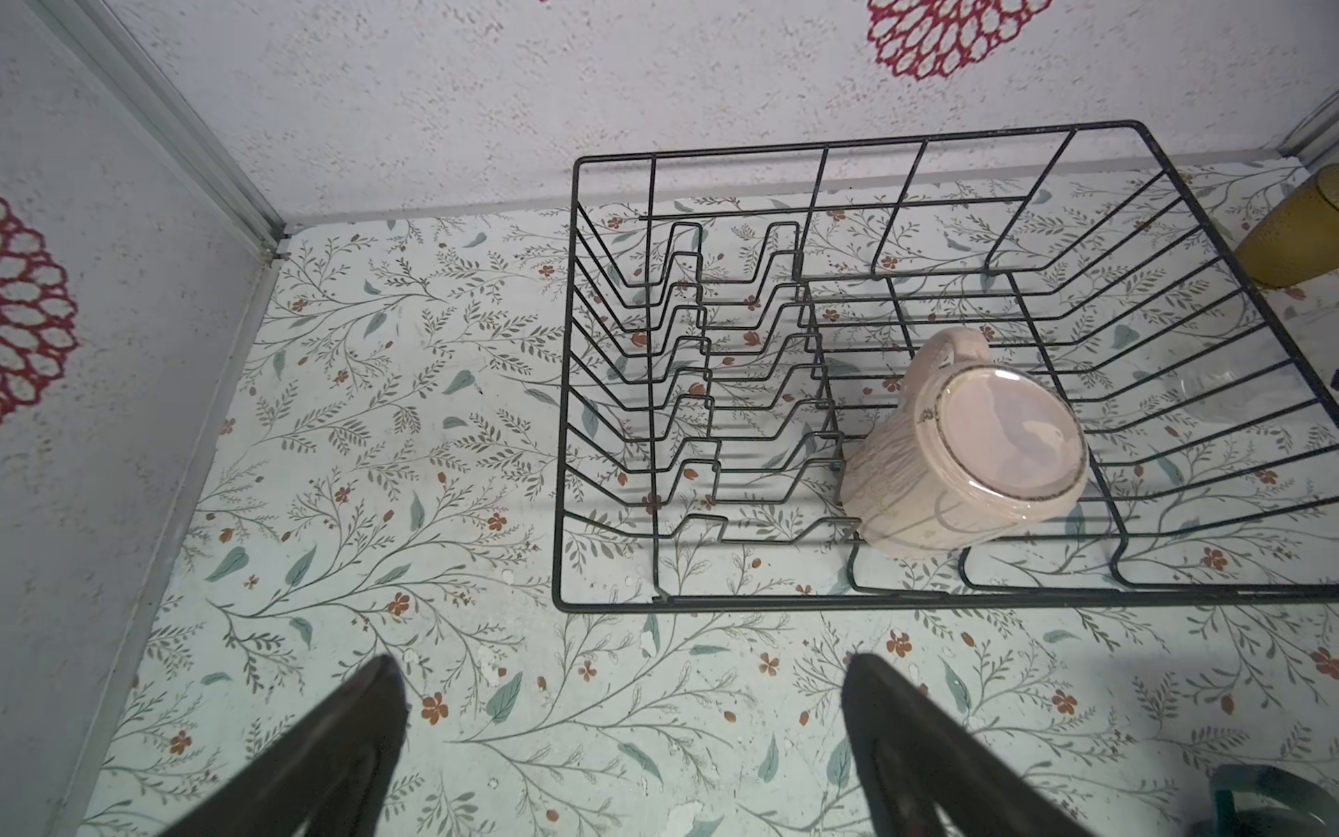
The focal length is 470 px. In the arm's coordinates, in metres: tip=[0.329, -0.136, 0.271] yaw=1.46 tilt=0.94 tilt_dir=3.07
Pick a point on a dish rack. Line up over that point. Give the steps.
Dish rack: at (755, 309)
Going straight down, the gripper lands at: (645, 675)
Error right in the image ≈ 0.114 m
Error up in the image ≈ 0.296 m
Image right, in the arm's axes = (cos(yaw), sin(yaw)) = (cos(1.46), sin(1.46)) = (0.111, 0.994)
Image up, in the arm's axes = (-sin(yaw), cos(yaw)) = (-0.994, 0.111)
Move = error right · image right + error up · image up = 0.114 · (0.111, 0.994) + 0.296 · (-0.994, 0.111) = (-0.282, 0.146) m
Goal = tip + move = (0.329, -0.136) + (-0.282, 0.146) = (0.047, 0.010) m
Distance to move = √((-0.282)² + 0.146²) = 0.318 m
Lined up before the move (within 0.02 m)? 0.318 ≥ 0.02, so no
